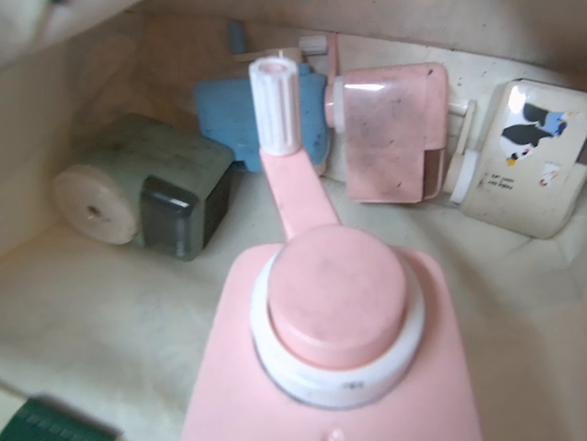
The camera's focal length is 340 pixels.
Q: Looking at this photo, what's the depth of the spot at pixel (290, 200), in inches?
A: 3.8 inches
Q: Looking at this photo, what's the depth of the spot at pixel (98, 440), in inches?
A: 6.0 inches
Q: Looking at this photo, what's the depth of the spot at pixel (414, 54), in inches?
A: 8.6 inches
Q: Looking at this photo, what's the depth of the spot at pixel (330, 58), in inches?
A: 8.9 inches
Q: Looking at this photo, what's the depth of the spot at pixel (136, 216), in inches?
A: 8.0 inches
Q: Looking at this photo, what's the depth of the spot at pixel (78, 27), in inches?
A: 3.6 inches
